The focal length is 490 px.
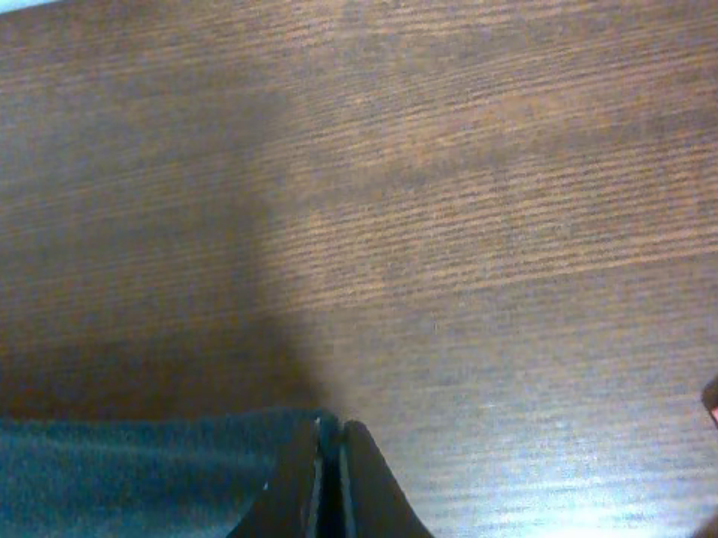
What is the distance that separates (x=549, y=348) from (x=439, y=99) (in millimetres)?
103

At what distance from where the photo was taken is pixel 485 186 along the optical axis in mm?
187

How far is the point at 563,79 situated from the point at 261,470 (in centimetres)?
18.6

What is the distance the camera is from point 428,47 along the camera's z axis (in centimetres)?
19.2

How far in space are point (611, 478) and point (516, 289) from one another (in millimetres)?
75

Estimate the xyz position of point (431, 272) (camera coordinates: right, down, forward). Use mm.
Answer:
(27, 1, 186)

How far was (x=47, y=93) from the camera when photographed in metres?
0.201

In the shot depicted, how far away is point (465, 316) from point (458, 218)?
0.037m

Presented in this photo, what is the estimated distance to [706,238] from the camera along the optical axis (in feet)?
0.593

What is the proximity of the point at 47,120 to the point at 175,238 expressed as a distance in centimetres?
8.0

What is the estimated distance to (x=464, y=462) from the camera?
7.13 inches

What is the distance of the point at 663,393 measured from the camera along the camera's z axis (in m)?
0.178

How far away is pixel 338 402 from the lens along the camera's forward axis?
185 millimetres

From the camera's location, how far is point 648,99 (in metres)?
0.185

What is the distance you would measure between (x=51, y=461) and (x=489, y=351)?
17.7cm

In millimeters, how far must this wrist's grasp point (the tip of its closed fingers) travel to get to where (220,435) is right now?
104

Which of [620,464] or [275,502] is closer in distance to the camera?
[275,502]

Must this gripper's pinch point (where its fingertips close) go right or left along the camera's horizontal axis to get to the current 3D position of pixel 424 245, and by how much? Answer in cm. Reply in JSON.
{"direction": "right", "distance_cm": 3.1}

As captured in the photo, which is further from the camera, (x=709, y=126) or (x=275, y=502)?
(x=709, y=126)

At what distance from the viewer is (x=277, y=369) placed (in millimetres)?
188

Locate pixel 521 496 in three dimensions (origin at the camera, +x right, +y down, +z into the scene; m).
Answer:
(0.059, 0.083, 0.179)

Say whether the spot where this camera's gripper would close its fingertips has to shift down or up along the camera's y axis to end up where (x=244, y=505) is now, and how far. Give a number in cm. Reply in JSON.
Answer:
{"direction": "down", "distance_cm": 5.5}

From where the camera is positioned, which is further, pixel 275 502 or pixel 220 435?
pixel 220 435

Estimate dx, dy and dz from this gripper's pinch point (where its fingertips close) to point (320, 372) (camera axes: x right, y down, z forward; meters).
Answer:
(-0.009, 0.005, 0.092)

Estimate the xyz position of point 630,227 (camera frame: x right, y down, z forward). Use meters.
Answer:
(0.099, -0.015, 0.183)
